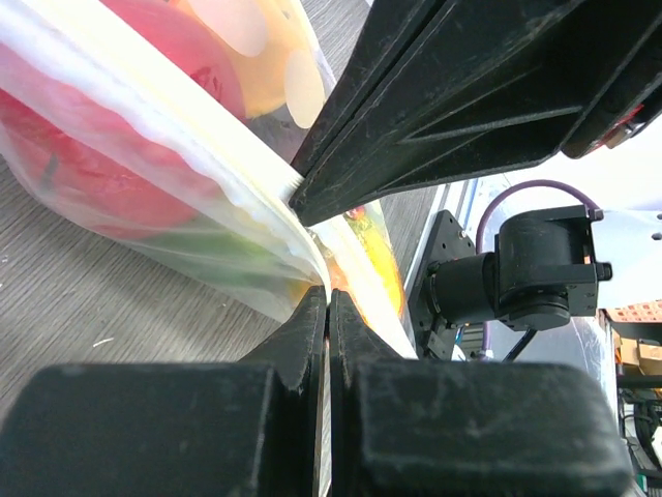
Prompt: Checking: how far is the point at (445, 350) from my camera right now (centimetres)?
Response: 38.6 centimetres

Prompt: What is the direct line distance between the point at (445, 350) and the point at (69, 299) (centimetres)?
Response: 31.1 centimetres

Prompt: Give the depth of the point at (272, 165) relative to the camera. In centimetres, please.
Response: 11.5 centimetres

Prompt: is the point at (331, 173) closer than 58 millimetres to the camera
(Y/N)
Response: N

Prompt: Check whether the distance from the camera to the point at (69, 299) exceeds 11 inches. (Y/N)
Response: N

